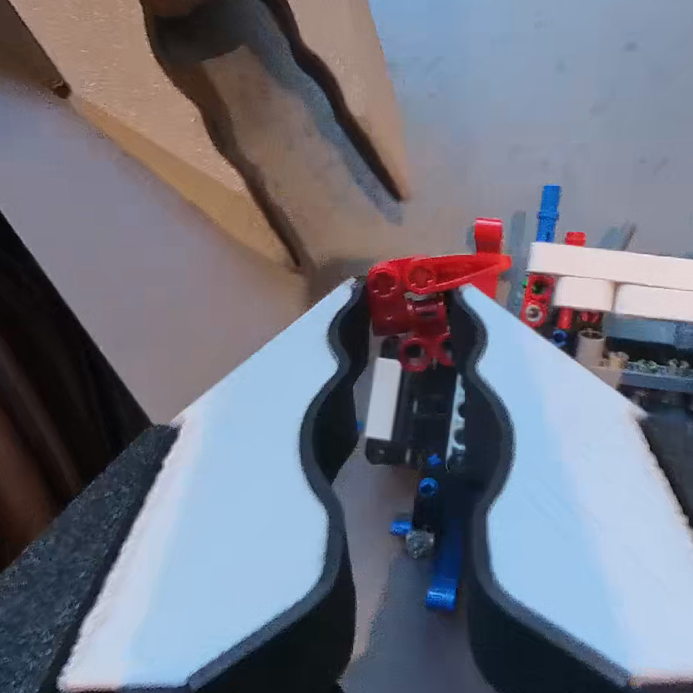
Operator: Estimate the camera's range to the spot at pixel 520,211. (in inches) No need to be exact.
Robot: About 9 in.
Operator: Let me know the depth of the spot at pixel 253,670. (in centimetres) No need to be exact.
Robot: About 7 cm.
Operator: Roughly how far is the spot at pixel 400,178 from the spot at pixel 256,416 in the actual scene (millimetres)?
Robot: About 98 mm.
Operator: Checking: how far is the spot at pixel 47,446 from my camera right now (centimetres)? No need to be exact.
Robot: About 30 cm.
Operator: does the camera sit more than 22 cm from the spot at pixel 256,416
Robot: No.
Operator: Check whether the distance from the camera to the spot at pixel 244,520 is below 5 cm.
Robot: No.
